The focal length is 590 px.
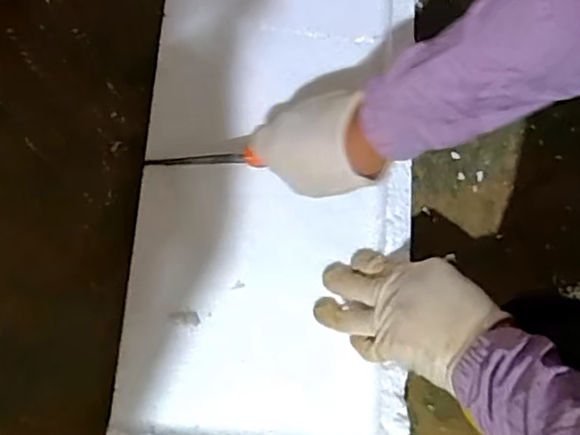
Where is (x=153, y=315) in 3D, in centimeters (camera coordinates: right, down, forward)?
(-11.1, 7.9, 48.1)

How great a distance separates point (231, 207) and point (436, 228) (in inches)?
7.27

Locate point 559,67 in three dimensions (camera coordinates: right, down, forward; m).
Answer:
(0.134, -0.075, 0.293)

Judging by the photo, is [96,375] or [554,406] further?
[96,375]

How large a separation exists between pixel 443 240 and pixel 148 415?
11.34 inches

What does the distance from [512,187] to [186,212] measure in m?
0.296

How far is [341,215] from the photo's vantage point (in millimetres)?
504

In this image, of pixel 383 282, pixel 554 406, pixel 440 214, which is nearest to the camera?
pixel 554 406

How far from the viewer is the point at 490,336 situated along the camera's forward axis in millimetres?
397

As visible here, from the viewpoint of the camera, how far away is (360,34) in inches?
20.98

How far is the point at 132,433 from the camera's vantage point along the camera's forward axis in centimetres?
46.1

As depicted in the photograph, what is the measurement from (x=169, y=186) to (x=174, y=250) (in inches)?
2.20

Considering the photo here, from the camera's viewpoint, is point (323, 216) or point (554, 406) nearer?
point (554, 406)

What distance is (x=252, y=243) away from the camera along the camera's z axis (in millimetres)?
499

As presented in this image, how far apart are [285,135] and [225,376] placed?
201 mm

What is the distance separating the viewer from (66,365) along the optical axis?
0.505 meters

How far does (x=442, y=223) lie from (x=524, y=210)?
3.09 inches

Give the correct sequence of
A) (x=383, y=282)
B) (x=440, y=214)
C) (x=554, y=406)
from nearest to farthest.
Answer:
(x=554, y=406) → (x=383, y=282) → (x=440, y=214)

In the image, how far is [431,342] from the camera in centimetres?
41.6

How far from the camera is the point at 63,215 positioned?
0.524 meters

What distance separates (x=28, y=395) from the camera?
499 mm

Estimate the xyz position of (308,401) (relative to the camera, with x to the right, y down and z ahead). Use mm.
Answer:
(14, 145, 478)
